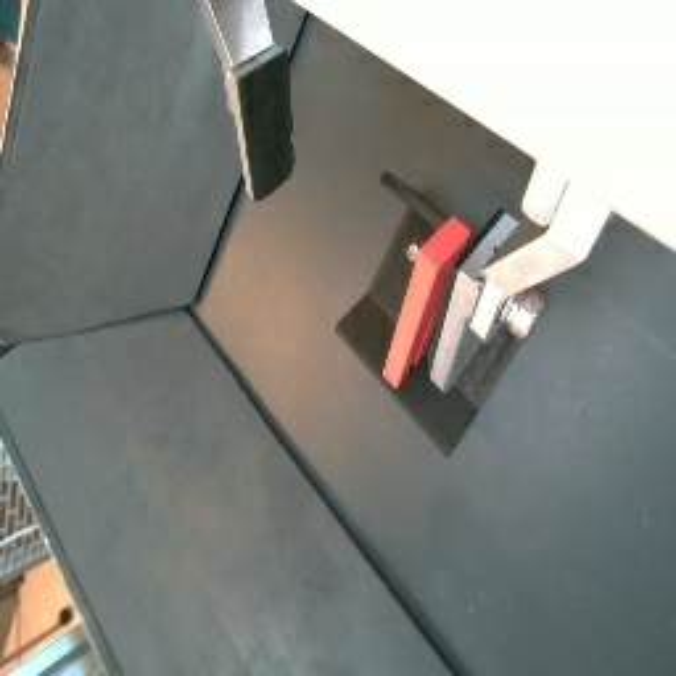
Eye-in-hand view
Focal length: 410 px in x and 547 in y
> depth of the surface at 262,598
36.3 centimetres
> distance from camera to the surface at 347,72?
36.9 centimetres
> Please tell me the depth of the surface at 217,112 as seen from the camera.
40.1 centimetres
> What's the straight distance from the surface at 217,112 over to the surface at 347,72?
13.0 centimetres
